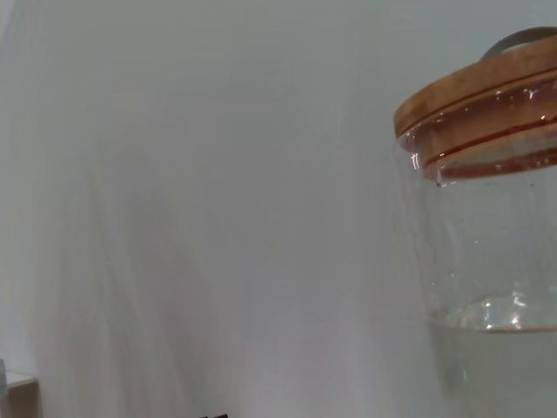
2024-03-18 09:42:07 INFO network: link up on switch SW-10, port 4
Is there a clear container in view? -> Yes, there is.
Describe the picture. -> A clear jar with a wooden lid, partly filled with clear liquid, stands at the right against a plain pale grey background.
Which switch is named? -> SW-10
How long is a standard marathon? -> A standard marathon is about 42.2 kilometres long.
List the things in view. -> Clear jar, wooden lid, clear liquid, pale backdrop
how about point <73, 253>, is it farther than 68 cm from the camera
Return JSON. -> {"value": true}
